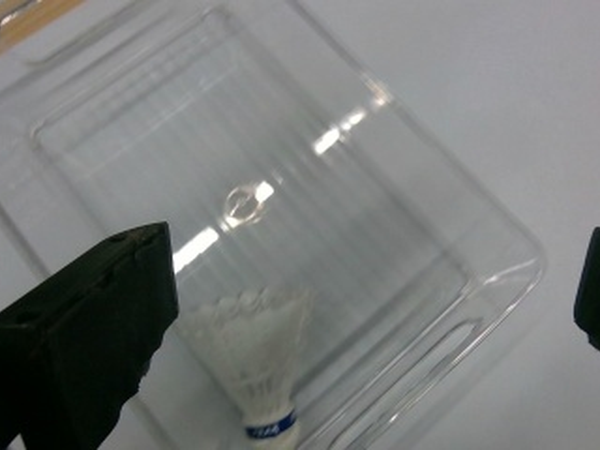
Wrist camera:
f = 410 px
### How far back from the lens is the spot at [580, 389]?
Around 21.0 centimeters.

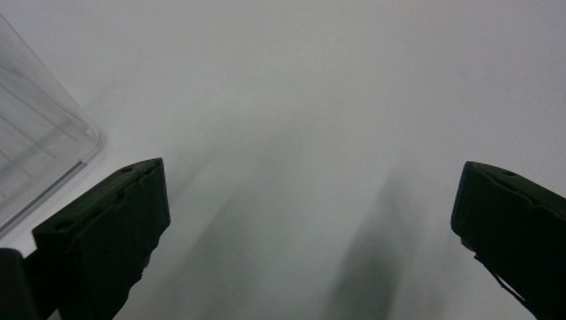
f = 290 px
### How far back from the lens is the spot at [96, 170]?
Around 12.1 centimeters.

